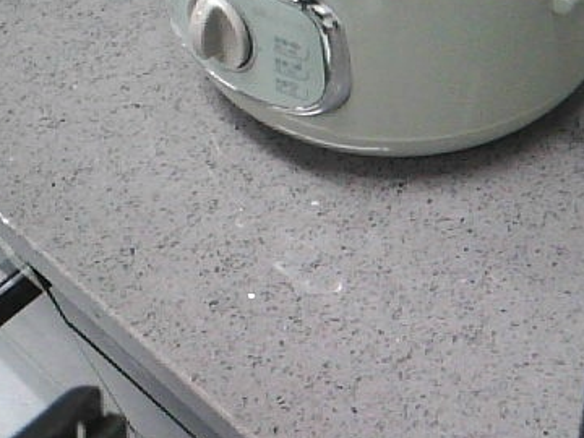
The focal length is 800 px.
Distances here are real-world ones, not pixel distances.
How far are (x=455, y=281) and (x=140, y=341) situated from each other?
0.150 meters

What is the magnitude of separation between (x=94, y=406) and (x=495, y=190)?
334 millimetres

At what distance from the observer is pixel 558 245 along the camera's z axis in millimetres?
387

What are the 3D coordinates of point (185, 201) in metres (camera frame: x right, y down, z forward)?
(-0.055, -0.009, 0.419)

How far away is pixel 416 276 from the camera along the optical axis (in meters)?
0.382

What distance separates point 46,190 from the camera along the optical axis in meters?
0.429

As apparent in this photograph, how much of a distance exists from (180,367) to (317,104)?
0.442ft

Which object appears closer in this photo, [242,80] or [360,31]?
[360,31]

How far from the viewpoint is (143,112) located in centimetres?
46.0

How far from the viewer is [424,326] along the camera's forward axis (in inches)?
14.40

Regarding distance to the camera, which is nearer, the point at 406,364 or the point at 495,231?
the point at 406,364

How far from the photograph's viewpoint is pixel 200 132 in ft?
1.471

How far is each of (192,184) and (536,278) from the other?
0.599ft

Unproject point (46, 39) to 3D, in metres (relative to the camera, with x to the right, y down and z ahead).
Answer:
(-0.151, -0.110, 0.502)

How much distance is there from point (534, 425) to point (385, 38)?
17.6 cm

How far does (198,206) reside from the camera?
416 mm

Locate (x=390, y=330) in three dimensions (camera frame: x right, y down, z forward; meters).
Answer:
(0.045, 0.051, 0.366)

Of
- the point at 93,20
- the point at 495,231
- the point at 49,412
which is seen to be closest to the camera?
the point at 49,412

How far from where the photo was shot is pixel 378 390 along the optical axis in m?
0.348

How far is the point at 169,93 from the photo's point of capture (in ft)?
1.538

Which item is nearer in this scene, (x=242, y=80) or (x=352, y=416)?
(x=352, y=416)

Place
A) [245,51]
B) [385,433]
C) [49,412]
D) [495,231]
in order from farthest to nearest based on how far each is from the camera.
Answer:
1. [495,231]
2. [245,51]
3. [385,433]
4. [49,412]

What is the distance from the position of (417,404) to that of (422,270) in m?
0.069
